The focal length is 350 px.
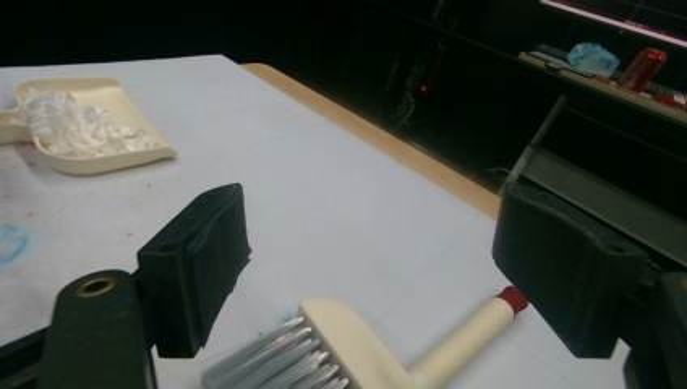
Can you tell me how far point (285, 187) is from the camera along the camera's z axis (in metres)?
0.364

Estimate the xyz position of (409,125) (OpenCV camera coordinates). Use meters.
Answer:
(0.385, -0.398, 2.048)

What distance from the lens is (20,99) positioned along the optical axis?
1.172ft

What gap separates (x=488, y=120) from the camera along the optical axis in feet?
5.598

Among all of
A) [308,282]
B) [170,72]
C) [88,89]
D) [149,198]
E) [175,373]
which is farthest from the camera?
[170,72]

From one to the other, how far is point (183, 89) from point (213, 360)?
1.283ft

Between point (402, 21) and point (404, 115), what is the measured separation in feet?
2.804

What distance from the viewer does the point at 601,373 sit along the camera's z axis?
27.4 centimetres

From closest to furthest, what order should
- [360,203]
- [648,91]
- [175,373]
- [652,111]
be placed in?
[175,373]
[360,203]
[652,111]
[648,91]

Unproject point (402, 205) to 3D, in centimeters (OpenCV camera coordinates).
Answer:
(6.6, 1.2, 39.2)

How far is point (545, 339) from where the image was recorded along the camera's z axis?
28.8cm

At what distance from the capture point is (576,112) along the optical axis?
140.5 centimetres

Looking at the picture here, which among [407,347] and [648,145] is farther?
[648,145]

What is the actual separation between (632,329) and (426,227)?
0.305 metres

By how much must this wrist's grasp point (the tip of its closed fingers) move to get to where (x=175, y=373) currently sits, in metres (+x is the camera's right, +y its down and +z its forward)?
(-0.104, 0.095, 0.086)

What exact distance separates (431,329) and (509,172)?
154.2cm

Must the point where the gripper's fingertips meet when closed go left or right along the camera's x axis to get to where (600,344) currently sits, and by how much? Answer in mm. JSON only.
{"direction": "right", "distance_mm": 43}

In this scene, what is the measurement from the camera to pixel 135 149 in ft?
1.085

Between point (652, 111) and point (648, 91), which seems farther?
point (648, 91)

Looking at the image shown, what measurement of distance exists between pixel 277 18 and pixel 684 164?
1.624m

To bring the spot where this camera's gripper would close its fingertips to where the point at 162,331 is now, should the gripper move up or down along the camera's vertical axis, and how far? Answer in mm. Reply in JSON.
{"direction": "down", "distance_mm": 20}

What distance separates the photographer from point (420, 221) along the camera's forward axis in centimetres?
37.6

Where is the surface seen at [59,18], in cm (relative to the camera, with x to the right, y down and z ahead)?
(-68.1, -42.1, 84.0)

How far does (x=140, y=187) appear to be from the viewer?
311 millimetres

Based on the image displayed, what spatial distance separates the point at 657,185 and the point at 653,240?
23.6 cm

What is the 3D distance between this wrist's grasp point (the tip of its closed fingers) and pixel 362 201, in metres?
0.264

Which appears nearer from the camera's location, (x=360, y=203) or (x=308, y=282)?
(x=308, y=282)
